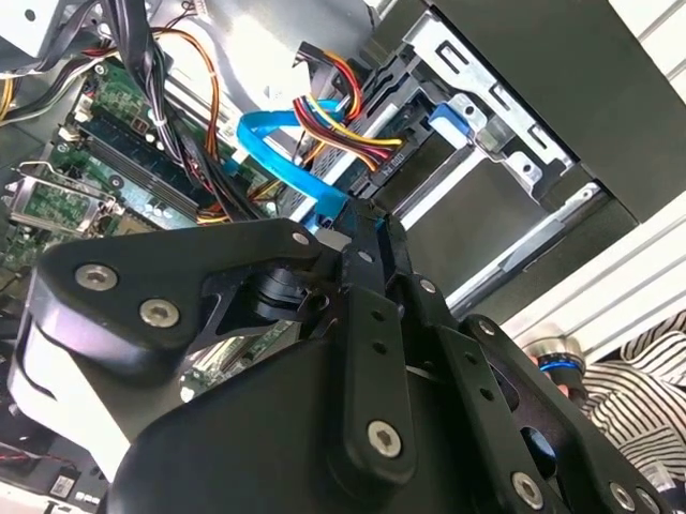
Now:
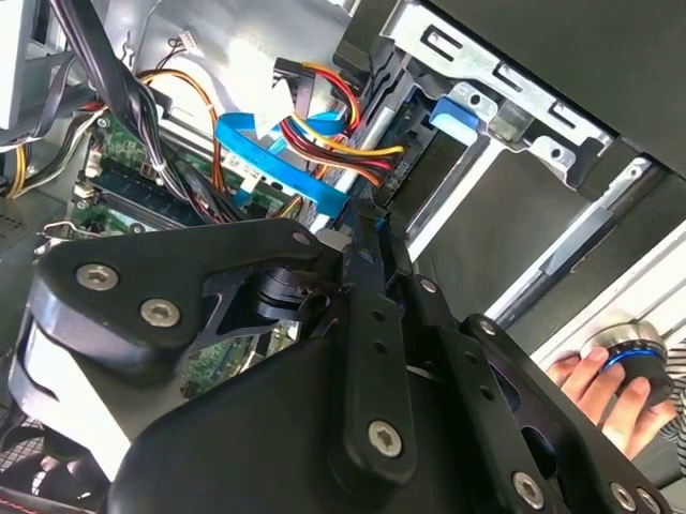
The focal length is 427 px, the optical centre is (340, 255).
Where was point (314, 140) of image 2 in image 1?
[323, 121]
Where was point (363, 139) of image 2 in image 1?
[365, 129]
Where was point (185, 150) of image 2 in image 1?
[179, 112]
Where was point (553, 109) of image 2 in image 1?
[532, 130]
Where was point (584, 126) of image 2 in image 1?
[553, 149]
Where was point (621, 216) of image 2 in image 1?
[570, 229]
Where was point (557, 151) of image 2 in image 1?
[528, 166]
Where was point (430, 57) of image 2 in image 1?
[440, 67]
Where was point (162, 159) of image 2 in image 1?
[163, 116]
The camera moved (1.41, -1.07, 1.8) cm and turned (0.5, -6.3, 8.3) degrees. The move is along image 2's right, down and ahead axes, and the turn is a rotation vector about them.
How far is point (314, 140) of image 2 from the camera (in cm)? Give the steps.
Match in image 1: (323, 121)
Lens distortion: small
With the camera's turn undone = (323, 121) rotated by (-0.5, 6.3, -8.3) degrees = (351, 126)
Parallax in x = 351 - 314 = 37 px
Pixels from centre = 351 - 340 = 11 px
Depth = (focal length * move right - pixels from centre * move ahead) / parallax = (427 * 1.41 - 11 * 1.8) / 37 = (602.07 - 19.8) / 37 = 582.27 / 37 = 15.7 cm
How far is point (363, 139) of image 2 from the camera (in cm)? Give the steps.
Match in image 1: (365, 129)
Lens distortion: small
With the camera's turn undone = (365, 129) rotated by (-0.5, 6.3, -8.3) degrees = (394, 126)
Parallax in x = 394 - 363 = 31 px
Pixels from centre = 394 - 340 = 54 px
Depth = (focal length * move right - pixels from centre * move ahead) / parallax = (427 * 1.41 - 54 * 1.8) / 31 = (602.07 - 97.2) / 31 = 504.87 / 31 = 16.3 cm
